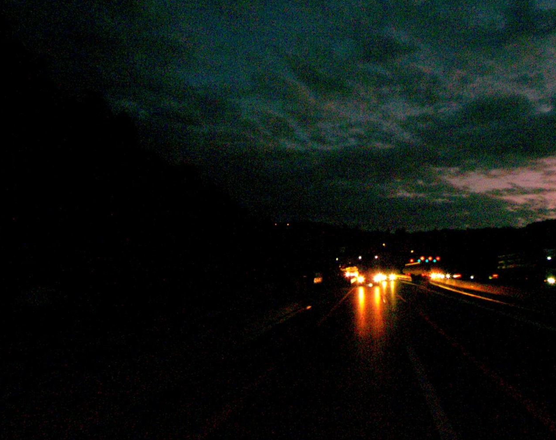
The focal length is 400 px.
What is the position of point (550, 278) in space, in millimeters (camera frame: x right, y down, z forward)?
(26245, 5319, 33912)

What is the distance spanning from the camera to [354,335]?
10057mm

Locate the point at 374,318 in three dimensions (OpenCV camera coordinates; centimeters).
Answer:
(340, 345, 1359)

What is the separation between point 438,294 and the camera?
2424 centimetres

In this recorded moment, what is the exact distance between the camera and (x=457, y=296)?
21697 mm

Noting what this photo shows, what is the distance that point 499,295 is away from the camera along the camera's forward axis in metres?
16.0

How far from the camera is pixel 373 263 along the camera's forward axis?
46.7 metres

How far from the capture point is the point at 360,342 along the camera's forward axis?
8.97 meters

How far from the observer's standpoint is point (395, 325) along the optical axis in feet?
37.7

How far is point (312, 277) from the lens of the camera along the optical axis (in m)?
62.6

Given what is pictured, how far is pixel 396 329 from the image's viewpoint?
35.1 feet

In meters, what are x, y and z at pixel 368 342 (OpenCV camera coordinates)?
(2.08, 2.83, 8.88)
